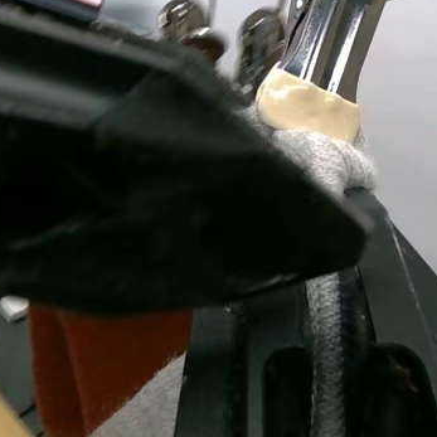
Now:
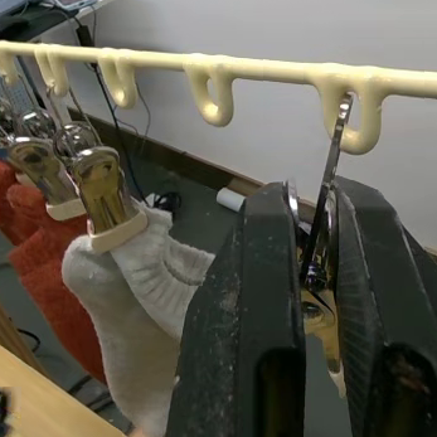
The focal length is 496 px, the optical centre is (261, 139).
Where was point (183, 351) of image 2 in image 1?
on the gripper
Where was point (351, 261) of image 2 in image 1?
on the gripper
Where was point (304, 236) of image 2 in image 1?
on the gripper
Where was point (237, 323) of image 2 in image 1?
on the gripper
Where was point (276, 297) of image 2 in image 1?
on the gripper
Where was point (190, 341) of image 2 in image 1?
on the gripper
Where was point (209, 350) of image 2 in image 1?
on the gripper
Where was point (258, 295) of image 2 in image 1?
on the gripper
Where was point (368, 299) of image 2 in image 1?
on the gripper
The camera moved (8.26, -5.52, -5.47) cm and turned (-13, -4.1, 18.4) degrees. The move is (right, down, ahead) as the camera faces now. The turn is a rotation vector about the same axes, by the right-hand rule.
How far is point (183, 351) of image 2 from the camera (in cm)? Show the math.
Same point in image 1: it moves with the camera, so can't triangulate
Estimated depth: about 6.4 cm
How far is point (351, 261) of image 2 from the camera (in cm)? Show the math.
Same point in image 1: it moves with the camera, so can't triangulate
Estimated depth: about 7.6 cm
